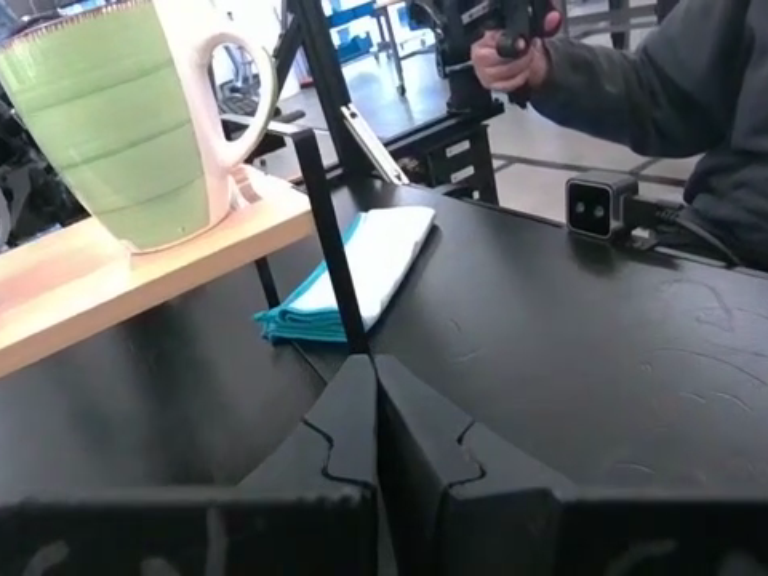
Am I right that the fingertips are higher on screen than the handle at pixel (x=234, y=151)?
no
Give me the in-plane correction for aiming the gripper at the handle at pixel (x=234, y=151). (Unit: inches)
2.2 to the left / 1.3 up
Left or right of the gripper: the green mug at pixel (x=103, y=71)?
left
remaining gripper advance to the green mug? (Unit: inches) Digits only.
5.1
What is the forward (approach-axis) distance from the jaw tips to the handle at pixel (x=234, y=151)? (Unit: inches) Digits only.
6.8
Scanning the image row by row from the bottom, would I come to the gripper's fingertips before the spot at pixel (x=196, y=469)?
no
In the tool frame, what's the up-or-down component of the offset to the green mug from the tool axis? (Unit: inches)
2.7 up
